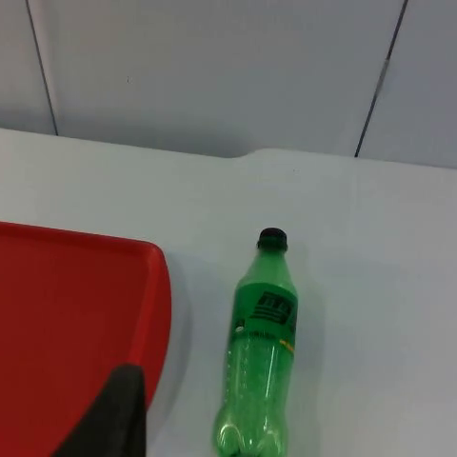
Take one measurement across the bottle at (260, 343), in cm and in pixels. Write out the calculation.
Physical size ≈ 5.7 cm
Opposite edges: (228, 341), (293, 345)
Size in pixels = √((293 - 228)² + (345 - 341)²) = 65 px
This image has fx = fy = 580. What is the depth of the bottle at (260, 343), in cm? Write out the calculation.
Depth = focal length · physical size / size in pixels = 580 · 5.7 / 65 = 50.9 cm
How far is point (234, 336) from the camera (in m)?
0.53
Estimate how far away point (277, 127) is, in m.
0.71
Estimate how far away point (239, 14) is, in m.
0.61
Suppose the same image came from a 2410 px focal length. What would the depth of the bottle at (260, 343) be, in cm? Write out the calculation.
Depth = focal length · physical size / size in pixels = 2410 · 5.7 / 65 = 211.3 cm
